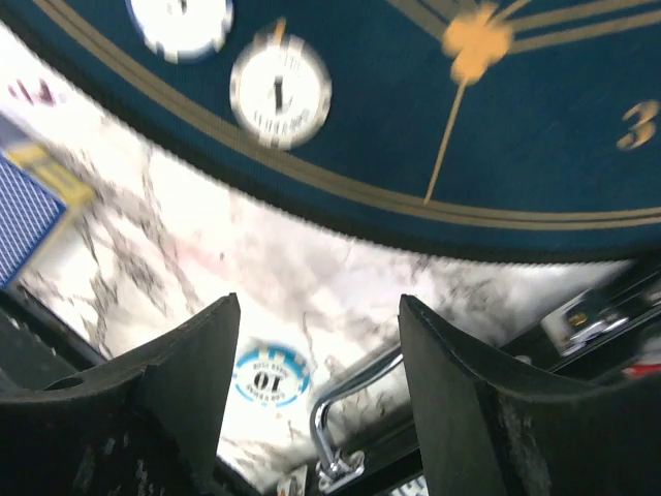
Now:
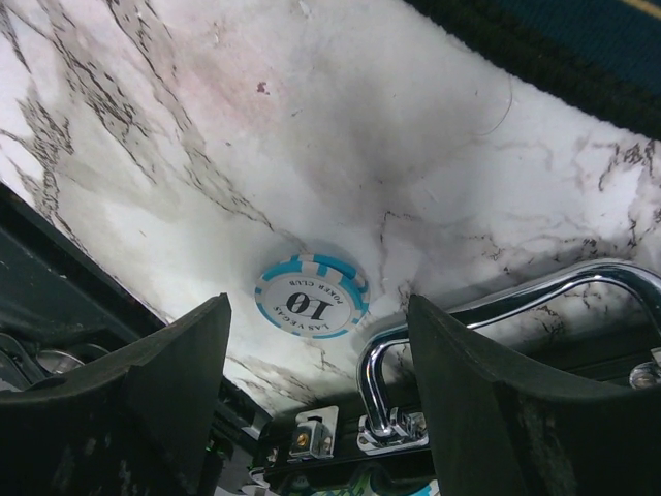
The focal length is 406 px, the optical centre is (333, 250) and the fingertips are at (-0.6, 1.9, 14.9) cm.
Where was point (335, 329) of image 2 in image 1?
[289, 396]
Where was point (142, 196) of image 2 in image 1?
[157, 325]
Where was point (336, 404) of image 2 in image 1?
[305, 463]
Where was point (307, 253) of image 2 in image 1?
[263, 345]
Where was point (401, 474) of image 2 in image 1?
out of view
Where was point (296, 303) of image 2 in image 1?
[260, 380]
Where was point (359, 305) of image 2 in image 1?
[301, 376]
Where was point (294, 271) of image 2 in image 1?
[255, 357]
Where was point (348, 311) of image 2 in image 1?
[294, 381]
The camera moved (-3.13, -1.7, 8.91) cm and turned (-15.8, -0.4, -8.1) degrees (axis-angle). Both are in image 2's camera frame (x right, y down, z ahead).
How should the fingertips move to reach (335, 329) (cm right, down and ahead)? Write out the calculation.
Same point in image 1: (289, 396)
Lens distortion: small
Without the rotation = (289, 396) rotated by (15.8, 0.4, 8.1) degrees = (283, 272)
Parallax in y = 272 − 329 = -57 px
Pixels from centre = 272 − 250 = 22 px
Depth = (focal length × move down − pixels from centre × move ahead) ÷ parallax = (406 × (-1.7) − 22 × 8.91) ÷ (-57) = (-690.2 − 196.02) ÷ (-57) = -886.22 ÷ (-57) = 15.5 cm
Right of the camera = (x − centre x) × depth ÷ focal length = (335 − 333) × 15.5 ÷ 406 = 0.1 cm
Down from the camera = (y − centre y) × depth ÷ focal length = (329 − 250) × 15.5 ÷ 406 = 3.0 cm
Offset = (right, down, depth) − fingertips = (0.1, 3.0, 15.5) − (-0.6, 1.9, 14.9) = (0.7, 1.1, 0.6) cm
Between the fingers? maybe
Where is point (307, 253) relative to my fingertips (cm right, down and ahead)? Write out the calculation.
Same point in image 1: (263, 345)
Lens distortion: small
Without the rotation = (263, 345) rotated by (15.8, 0.4, 8.1) degrees = (263, 221)
Parallax in x = 263 − 307 = -44 px
Pixels from centre = 263 − 333 = -70 px
Depth = (focal length × move right − pixels from centre × move ahead) ÷ parallax = (406 × (-3.13) − (-70) × 8.91) ÷ (-44) = (-1270.78 − (-623.7)) ÷ (-44) = -647.08 ÷ (-44) = 14.7 cm
Right of the camera = (x − centre x) × depth ÷ focal length = (307 − 333) × 14.7 ÷ 406 = -0.9 cm
Down from the camera = (y − centre y) × depth ÷ focal length = (253 − 250) × 14.7 ÷ 406 = 0.1 cm
Offset = (right, down, depth) − fingertips = (-0.9, 0.1, 14.7) − (-0.6, 1.9, 14.9) = (-0.3, -1.8, -0.2) cm
Between the fingers? maybe
